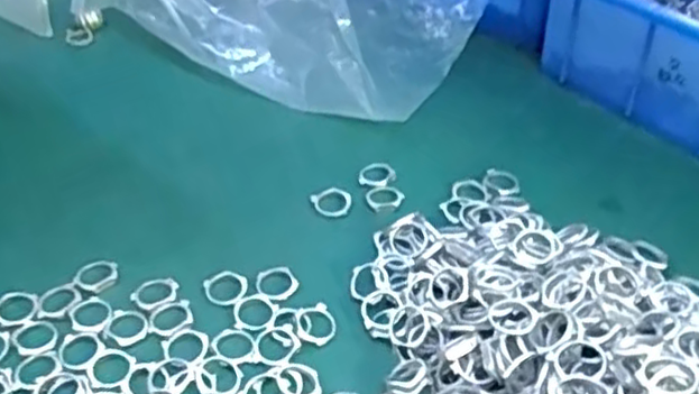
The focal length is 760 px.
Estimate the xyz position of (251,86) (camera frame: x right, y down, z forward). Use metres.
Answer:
(-0.070, -0.078, 0.537)

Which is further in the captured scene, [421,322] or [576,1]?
[576,1]

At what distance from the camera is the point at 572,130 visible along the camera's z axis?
509 millimetres

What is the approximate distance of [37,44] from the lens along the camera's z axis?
0.606m

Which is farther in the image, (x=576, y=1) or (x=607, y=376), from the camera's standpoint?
(x=576, y=1)

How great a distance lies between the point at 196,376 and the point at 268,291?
6.5cm

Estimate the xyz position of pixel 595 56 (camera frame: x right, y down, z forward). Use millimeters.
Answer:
(166, -95, 514)

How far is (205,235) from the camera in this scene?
0.432m

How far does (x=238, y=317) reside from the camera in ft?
1.257

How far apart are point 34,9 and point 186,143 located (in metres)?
0.209

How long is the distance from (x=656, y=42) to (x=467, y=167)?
0.139 m

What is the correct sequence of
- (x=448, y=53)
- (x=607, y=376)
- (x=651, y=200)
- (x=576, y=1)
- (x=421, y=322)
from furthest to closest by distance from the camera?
(x=448, y=53) > (x=576, y=1) > (x=651, y=200) > (x=421, y=322) > (x=607, y=376)

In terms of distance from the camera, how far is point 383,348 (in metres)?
0.367

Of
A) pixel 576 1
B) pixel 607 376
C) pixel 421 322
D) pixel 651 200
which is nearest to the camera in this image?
pixel 607 376

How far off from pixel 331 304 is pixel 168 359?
85 millimetres

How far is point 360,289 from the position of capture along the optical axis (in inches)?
15.28

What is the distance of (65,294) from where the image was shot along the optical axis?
15.36 inches

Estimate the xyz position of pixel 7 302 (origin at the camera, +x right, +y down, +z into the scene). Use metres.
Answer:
(-0.177, 0.054, 0.385)

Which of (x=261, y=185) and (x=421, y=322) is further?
(x=261, y=185)

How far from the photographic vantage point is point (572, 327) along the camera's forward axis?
325mm

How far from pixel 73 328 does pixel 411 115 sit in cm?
26.3

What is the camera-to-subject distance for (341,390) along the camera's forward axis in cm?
35.0

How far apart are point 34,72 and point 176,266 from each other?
25.1 cm
